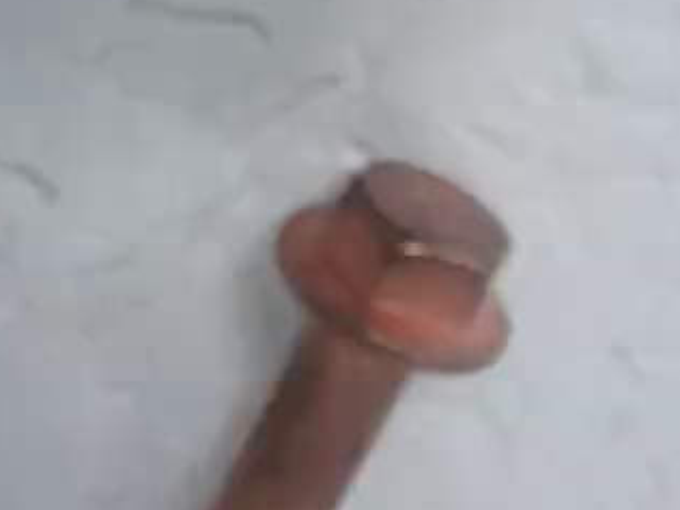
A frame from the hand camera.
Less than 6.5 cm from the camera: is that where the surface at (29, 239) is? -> No
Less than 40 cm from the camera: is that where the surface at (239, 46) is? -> Yes
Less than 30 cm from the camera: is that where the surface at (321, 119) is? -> Yes
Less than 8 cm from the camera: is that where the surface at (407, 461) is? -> No
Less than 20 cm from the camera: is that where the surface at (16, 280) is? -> Yes
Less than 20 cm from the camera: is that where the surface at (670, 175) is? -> Yes
